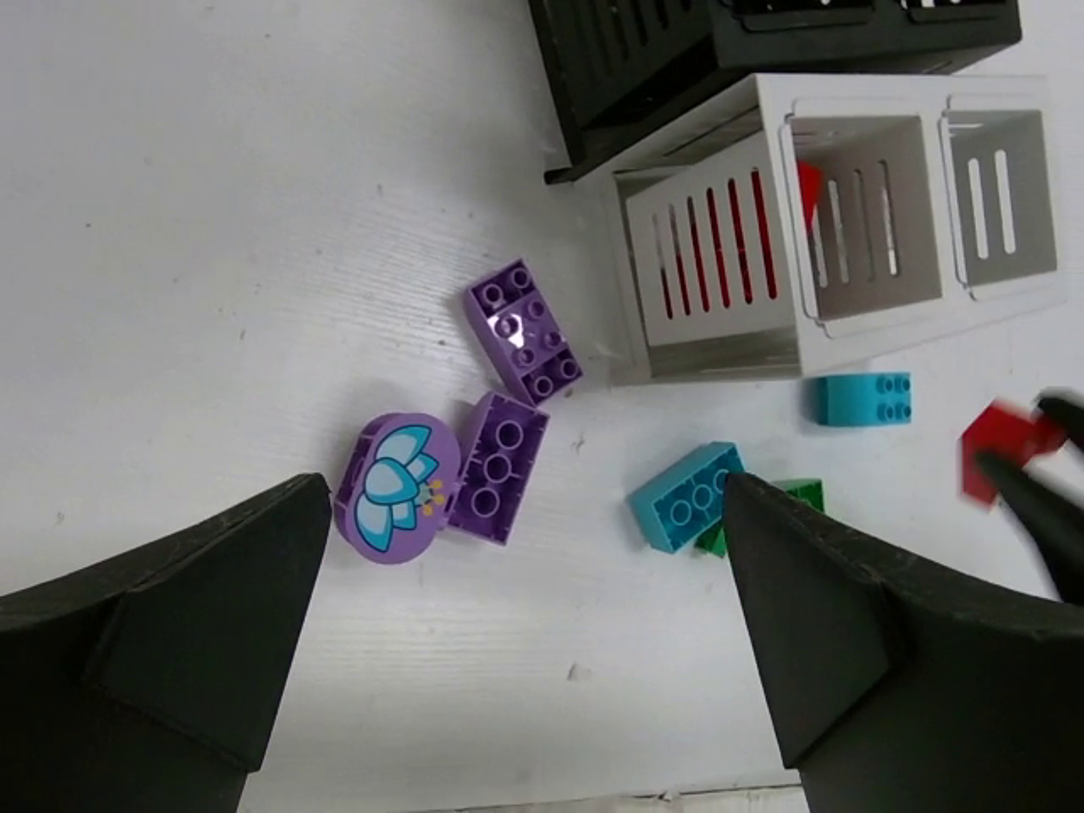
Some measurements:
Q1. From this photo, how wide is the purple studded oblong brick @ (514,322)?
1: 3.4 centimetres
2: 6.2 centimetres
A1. 1

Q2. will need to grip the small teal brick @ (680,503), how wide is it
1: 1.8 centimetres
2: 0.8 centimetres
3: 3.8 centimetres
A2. 3

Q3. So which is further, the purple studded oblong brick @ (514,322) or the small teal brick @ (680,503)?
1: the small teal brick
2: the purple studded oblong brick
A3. 1

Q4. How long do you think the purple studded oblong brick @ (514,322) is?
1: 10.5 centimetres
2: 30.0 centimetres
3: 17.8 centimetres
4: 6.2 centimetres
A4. 4

